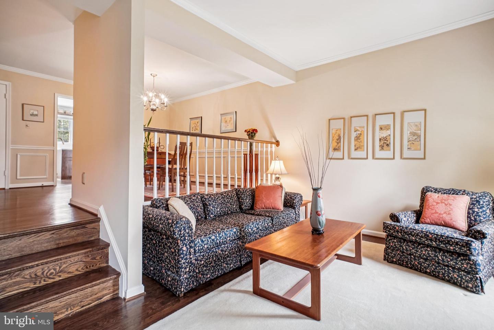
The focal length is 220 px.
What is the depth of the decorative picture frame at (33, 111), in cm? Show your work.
Opposite edges: (22, 113), (44, 113)
True size ≈ 46.3 cm
Size in the image = 44 - 22 = 22 px
Depth = focal length · true size / size in the image = 220 · 46.3 / 22 = 463.0 cm
